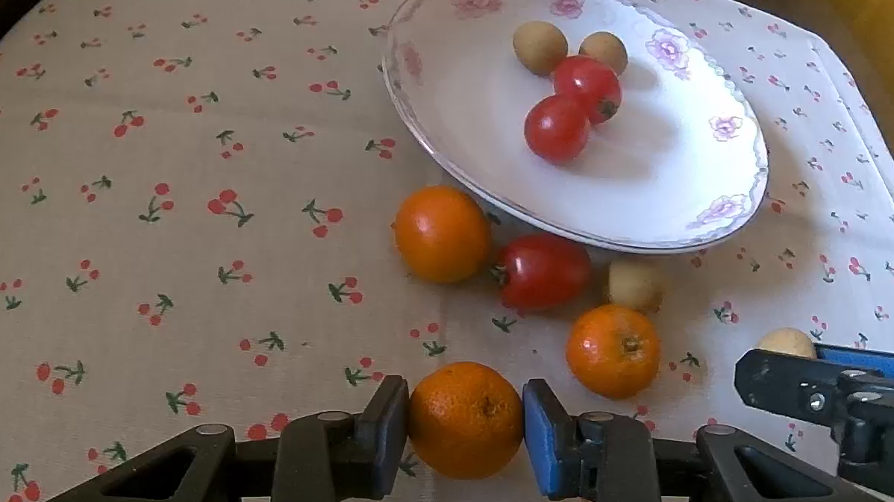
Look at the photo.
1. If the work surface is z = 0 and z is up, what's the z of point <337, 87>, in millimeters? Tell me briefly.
Measured up from the work surface, point <337, 87> is at 0 mm.
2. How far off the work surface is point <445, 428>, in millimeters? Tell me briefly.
Relative to the work surface, the height of point <445, 428> is 39 mm.
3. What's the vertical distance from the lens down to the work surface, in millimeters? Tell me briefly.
The camera is 176 mm above the work surface.
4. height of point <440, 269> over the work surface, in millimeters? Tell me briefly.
Point <440, 269> is 17 mm above the work surface.
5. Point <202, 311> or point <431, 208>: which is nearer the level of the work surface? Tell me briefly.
The one that's lower is point <202, 311>.
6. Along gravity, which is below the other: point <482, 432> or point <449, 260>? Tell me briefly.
Of point <482, 432> and point <449, 260>, point <449, 260> is lower.
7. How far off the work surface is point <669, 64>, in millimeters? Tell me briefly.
Measured up from the work surface, point <669, 64> is at 23 mm.
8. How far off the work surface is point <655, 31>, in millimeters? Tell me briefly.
Point <655, 31> is 30 mm above the work surface.
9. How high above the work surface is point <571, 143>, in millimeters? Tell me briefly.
Measured up from the work surface, point <571, 143> is at 25 mm.
